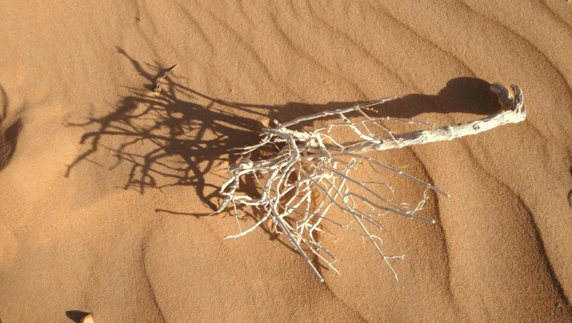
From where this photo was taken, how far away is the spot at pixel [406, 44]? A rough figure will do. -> around 71 cm
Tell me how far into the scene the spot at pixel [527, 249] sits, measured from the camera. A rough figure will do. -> around 68 cm
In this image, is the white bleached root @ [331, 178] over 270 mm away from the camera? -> yep
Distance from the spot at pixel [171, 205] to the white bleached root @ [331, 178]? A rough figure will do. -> around 24 cm
